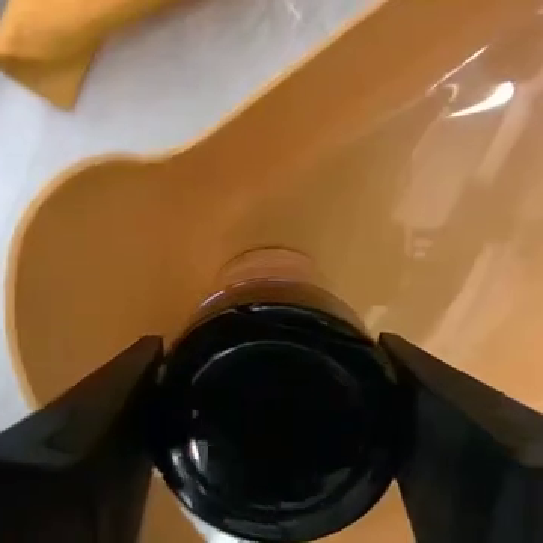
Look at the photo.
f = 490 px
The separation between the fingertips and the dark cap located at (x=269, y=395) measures 0.026 m.
